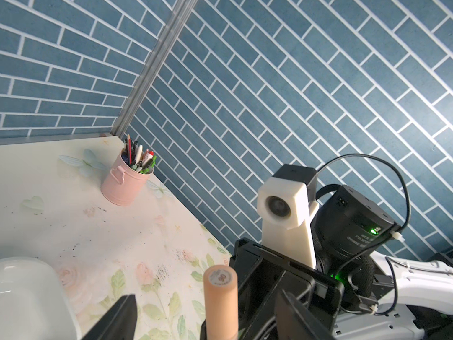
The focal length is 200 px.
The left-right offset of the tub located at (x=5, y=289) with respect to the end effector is 28.6 centimeters to the left.
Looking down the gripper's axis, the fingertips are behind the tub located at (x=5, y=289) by 12.7 centimeters.
